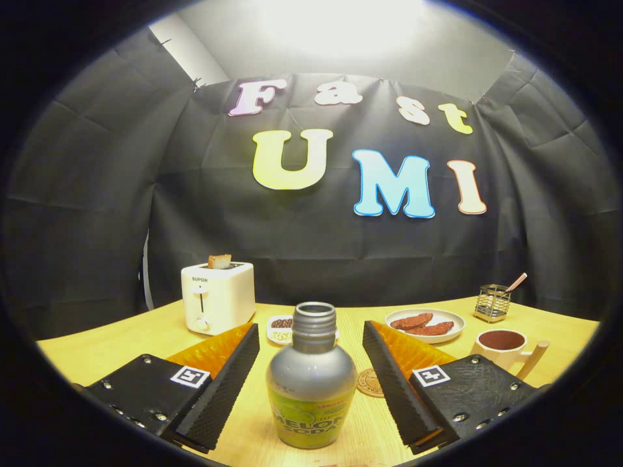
- How much distance lies between the surface at (277, 225) and the surface at (390, 125), point to point (mm)? Digits only.
= 695
- How much distance lies between the surface at (433, 168) and the surface at (278, 303), point to point (mm)? Digits only.
= 849
- How much distance lies between the surface at (235, 279) and the surface at (457, 355), point to point (mm)? Digits only.
= 448
- What's the distance to the surface at (243, 293) from the camera position (mm)? Digits only.
= 427
- Give the depth of the surface at (235, 279) relative to the camera. Answer in mm. Digits only.
= 389
